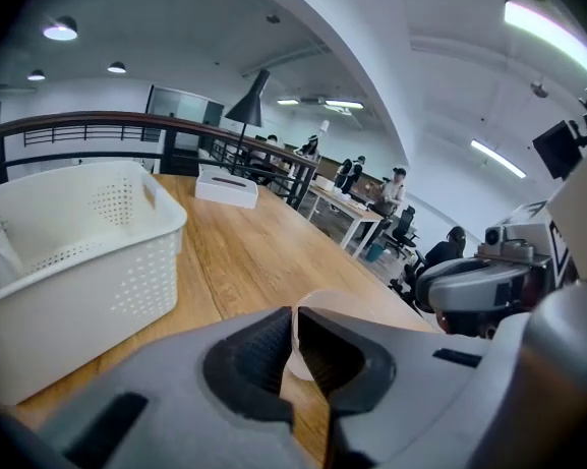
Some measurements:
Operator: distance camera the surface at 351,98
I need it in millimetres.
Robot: 3213 mm.
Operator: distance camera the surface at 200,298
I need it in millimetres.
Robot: 210 mm.
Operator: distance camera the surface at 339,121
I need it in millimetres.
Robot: 4503 mm.
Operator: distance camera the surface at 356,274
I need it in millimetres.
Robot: 450 mm.
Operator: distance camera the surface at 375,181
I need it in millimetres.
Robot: 4131 mm.
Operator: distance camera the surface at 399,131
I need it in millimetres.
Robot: 2070 mm.
